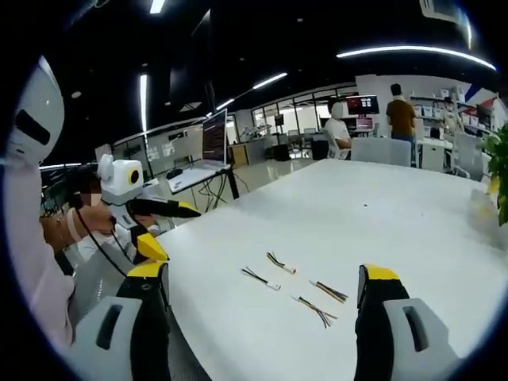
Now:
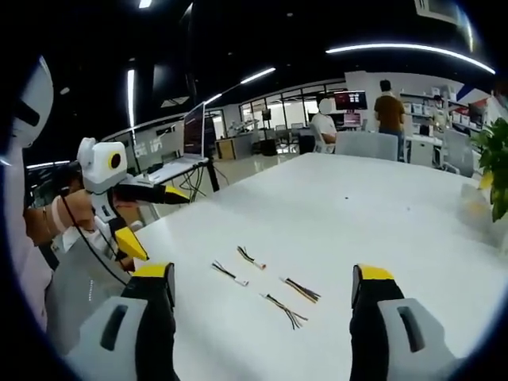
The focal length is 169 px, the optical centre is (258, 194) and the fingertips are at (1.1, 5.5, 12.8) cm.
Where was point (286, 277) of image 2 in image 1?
[316, 280]
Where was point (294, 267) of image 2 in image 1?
[321, 269]
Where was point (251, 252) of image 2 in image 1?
[280, 258]
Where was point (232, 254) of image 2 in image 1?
[261, 260]
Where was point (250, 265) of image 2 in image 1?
[280, 270]
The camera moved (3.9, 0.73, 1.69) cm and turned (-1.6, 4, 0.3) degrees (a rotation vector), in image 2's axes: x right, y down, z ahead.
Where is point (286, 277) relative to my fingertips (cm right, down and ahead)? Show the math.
Same point in image 1: (316, 280)
Lens distortion: too large to triangulate
Depth ≈ 27.0 cm
Right of the camera ≈ 4.9 cm
Down from the camera ≈ 14.8 cm
From the fingertips = (right, down, depth) - fingertips = (4.9, 14.8, 27.0) - (1.1, 5.5, 12.8) = (3.8, 9.3, 14.2) cm
Between the fingers? no
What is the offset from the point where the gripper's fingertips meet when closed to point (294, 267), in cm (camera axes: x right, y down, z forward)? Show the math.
Same point in image 1: (321, 269)
Lens distortion: too large to triangulate
Depth ≈ 28.8 cm
Right of the camera ≈ 6.7 cm
Down from the camera ≈ 13.6 cm
From the fingertips = (right, down, depth) - fingertips = (6.7, 13.6, 28.8) - (1.1, 5.5, 12.8) = (5.6, 8.1, 16.0) cm
Between the fingers? no
